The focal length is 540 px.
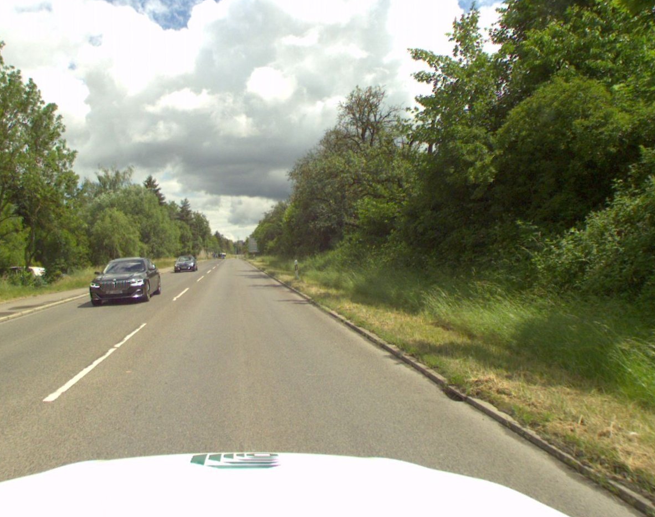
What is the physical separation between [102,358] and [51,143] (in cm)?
3118

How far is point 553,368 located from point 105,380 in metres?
5.74

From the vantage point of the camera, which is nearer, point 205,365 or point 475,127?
point 205,365

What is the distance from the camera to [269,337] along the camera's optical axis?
9.53 meters

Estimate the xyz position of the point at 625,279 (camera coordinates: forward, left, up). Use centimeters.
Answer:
(1006, -477, -34)

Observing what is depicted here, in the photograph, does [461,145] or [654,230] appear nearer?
[654,230]

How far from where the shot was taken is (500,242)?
14471mm

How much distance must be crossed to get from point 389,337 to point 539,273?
4.37 m

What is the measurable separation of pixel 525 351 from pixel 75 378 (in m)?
6.33

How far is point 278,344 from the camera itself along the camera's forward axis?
29.5 feet

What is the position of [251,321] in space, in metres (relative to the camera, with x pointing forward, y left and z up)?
(11.81, 1.78, -1.39)

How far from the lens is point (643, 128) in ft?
43.2

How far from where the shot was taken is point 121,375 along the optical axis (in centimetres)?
644

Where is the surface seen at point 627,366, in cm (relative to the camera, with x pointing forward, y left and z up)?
(656, -312, -115)

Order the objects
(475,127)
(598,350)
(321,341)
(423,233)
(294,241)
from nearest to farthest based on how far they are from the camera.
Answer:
(598,350), (321,341), (475,127), (423,233), (294,241)

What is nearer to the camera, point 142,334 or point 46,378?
point 46,378

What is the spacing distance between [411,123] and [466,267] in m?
4.70

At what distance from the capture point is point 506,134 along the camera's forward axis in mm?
14420

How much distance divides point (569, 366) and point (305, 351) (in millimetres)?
3468

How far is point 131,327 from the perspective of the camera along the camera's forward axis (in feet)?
34.7

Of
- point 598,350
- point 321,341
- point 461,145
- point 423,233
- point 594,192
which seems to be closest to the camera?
point 598,350

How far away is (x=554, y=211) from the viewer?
14.5 metres

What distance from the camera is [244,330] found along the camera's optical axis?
10.3 meters
